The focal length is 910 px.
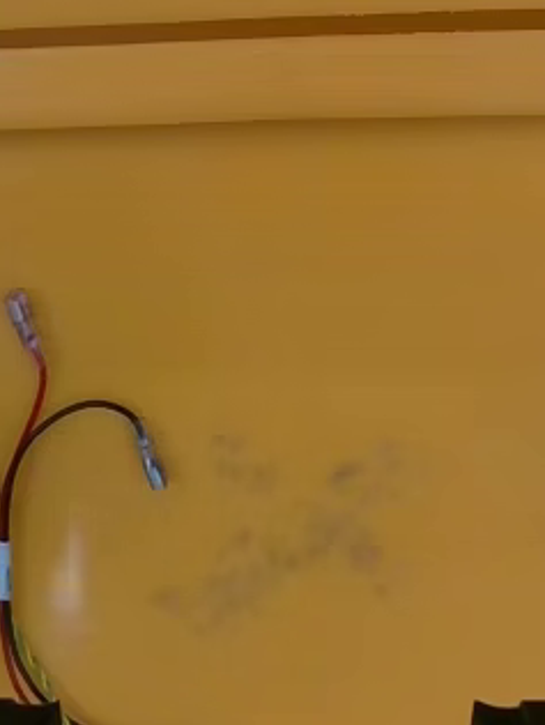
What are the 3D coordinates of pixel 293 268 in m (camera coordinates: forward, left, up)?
(0.244, -0.006, 0.026)

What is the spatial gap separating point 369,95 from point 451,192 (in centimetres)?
7.7

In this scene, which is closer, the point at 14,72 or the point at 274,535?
the point at 14,72

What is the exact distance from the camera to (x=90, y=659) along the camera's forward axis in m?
0.31

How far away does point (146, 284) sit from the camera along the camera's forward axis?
249 millimetres

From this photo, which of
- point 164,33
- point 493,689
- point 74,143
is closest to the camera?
point 164,33

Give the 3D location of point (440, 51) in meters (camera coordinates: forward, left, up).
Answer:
(0.157, -0.030, 0.055)

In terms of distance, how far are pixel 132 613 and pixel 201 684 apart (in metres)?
0.04

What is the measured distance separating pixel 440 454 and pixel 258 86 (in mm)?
138

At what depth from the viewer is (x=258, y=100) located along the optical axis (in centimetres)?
16.3

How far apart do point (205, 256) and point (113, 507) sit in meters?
0.09

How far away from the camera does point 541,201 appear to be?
0.23 metres

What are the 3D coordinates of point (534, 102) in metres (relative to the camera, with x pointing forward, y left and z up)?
(0.160, -0.047, 0.047)

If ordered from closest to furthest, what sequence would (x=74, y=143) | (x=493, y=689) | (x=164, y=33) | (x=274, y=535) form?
(x=164, y=33)
(x=74, y=143)
(x=274, y=535)
(x=493, y=689)

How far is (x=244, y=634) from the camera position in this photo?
0.30m

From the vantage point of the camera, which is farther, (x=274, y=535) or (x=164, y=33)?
(x=274, y=535)

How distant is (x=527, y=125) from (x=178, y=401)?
0.399 ft

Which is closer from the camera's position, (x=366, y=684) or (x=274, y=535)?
(x=274, y=535)

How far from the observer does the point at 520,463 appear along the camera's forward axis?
0.27m

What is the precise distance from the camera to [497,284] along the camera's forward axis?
242mm

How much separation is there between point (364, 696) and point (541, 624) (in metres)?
0.06

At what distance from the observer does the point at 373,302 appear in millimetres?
247

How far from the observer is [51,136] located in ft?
0.76
